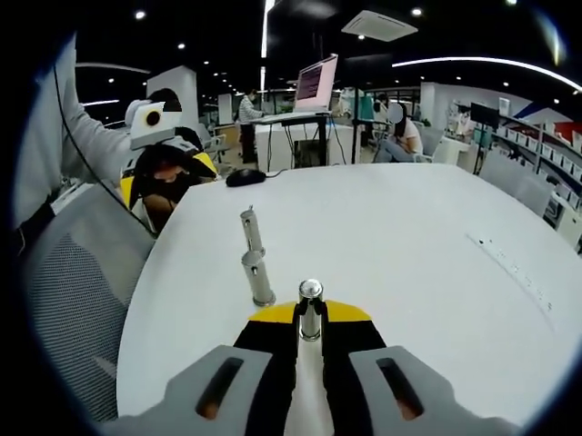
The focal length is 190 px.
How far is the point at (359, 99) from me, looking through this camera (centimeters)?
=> 151.8 cm
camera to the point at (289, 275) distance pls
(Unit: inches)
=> 9.0 in
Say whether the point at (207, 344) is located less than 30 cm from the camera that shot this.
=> yes
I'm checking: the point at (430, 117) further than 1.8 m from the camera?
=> yes
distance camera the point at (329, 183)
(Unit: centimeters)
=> 48.8 cm
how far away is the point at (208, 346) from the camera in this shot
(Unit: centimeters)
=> 14.0 cm
